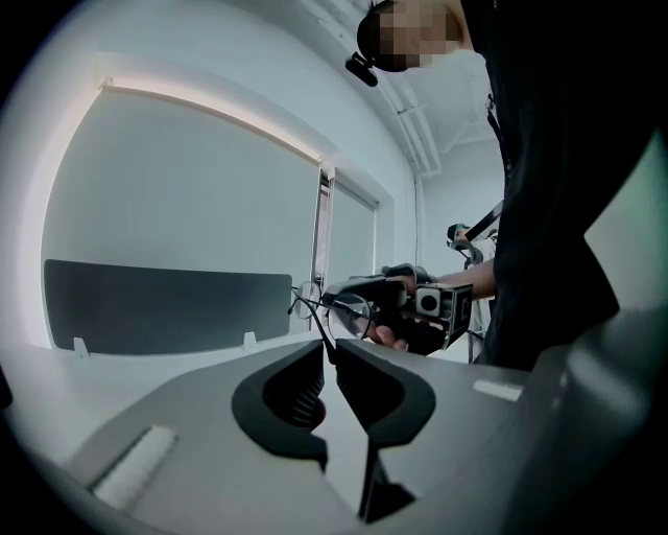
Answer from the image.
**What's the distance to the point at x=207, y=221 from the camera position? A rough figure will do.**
roughly 19 inches

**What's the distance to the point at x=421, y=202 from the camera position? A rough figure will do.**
roughly 77 inches

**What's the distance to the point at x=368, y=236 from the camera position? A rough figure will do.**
roughly 57 inches

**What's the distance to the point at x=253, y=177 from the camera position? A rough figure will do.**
roughly 23 inches

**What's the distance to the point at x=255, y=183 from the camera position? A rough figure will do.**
roughly 23 inches

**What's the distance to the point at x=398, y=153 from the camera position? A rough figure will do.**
roughly 55 inches

